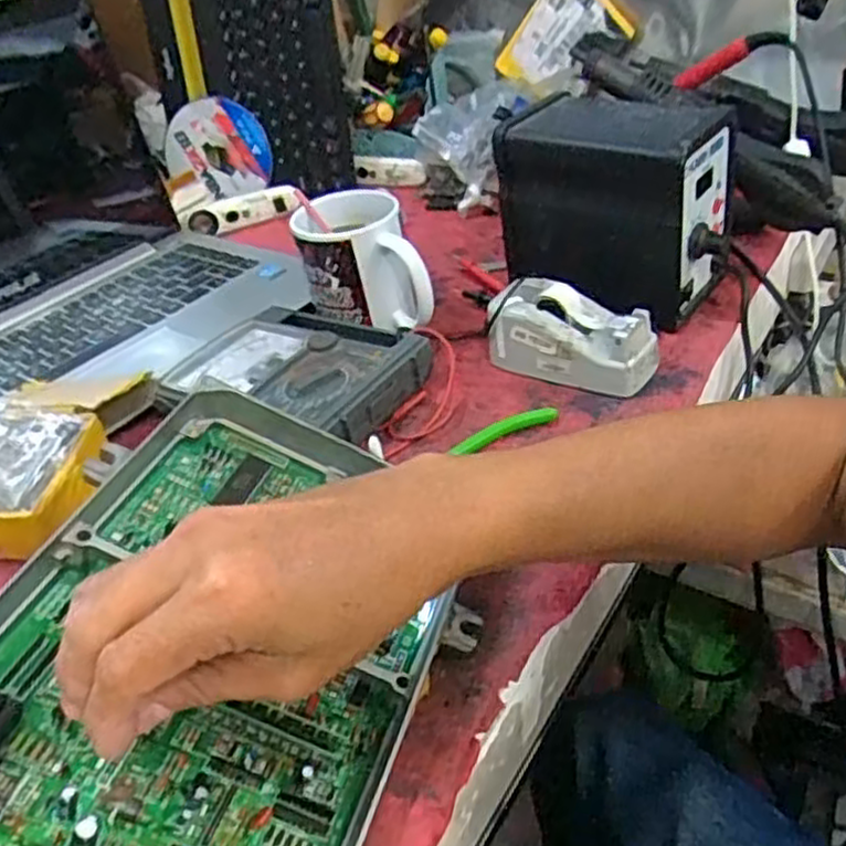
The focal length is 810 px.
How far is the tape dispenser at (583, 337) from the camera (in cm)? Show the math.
Opposite edges: (486, 315), (659, 359)
Physical size ≈ 12.6 cm
Apparent size = √((659 - 486)² + (359 - 315)²) = 179 px
Depth = focal length × physical size / apparent size = 810 × 12.6 / 179 = 57.0 cm
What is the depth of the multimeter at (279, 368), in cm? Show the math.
Opposite edges: (159, 399), (433, 351)
Physical size ≈ 19.7 cm
Apparent size = √((433 - 159)² + (399 - 351)²) = 278 px
Depth = focal length × physical size / apparent size = 810 × 19.7 / 278 = 57.4 cm
